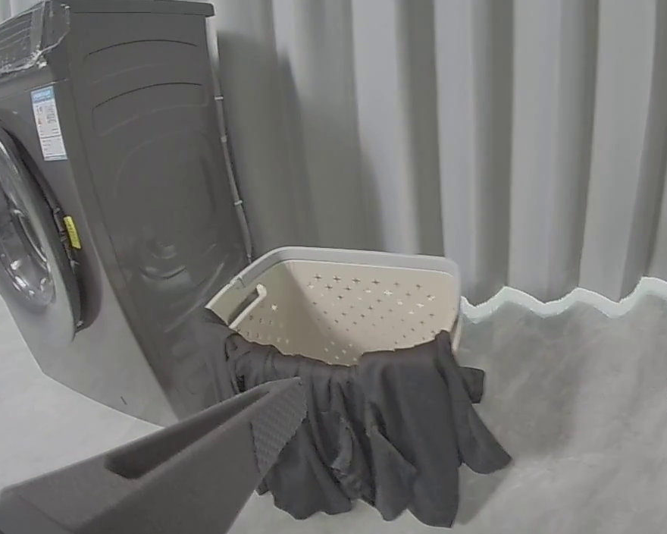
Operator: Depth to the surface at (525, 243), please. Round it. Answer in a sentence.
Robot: The distance between the lens and the surface at (525, 243) is 38 inches.
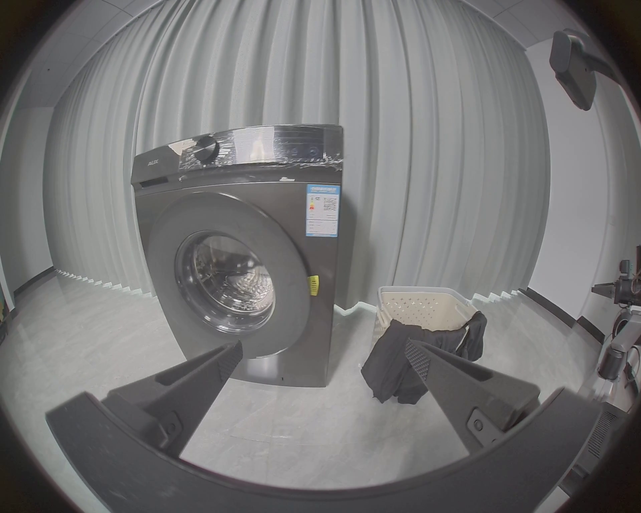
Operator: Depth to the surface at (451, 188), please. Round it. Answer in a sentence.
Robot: The distance between the lens and the surface at (451, 188) is 34 inches.
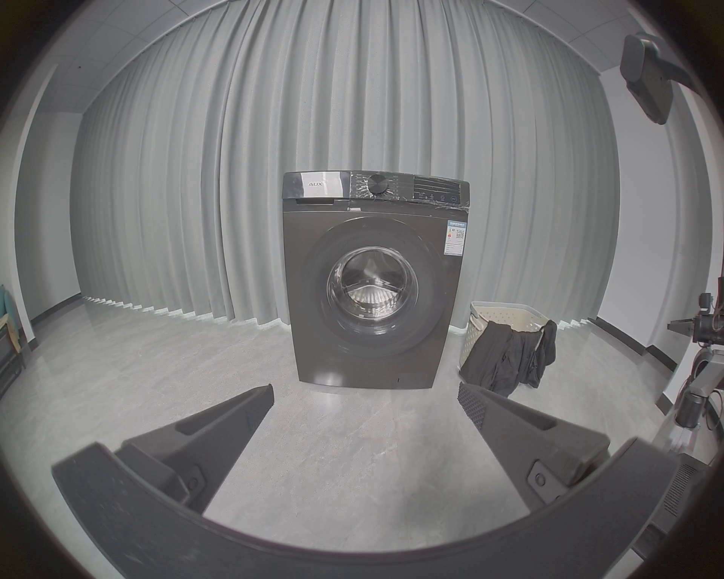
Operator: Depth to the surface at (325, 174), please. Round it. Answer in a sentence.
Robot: The distance between the lens and the surface at (325, 174) is 21 inches.
